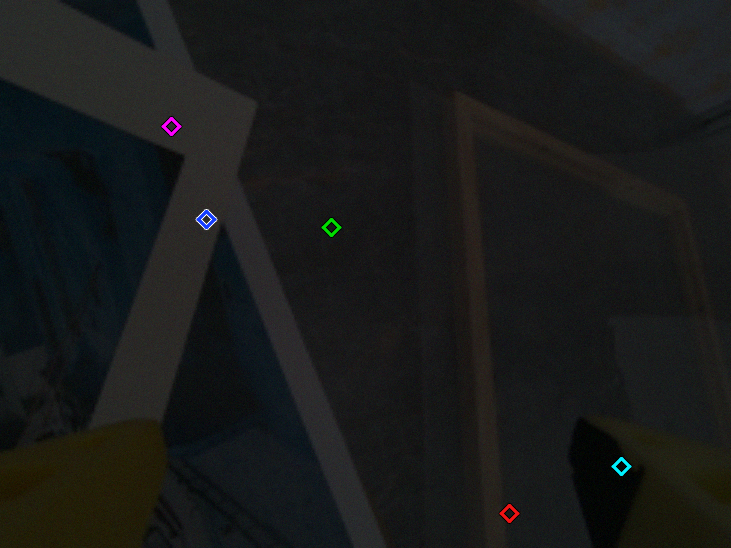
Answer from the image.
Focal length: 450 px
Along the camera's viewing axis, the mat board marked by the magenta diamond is 219 mm out.
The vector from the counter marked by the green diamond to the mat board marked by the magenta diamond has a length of 96 mm.
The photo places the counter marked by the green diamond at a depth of 254 mm.
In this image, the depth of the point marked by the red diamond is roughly 267 mm.
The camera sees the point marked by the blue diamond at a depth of 215 mm.
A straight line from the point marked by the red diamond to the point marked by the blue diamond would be 241 mm long.
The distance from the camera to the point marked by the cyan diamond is 75 mm.
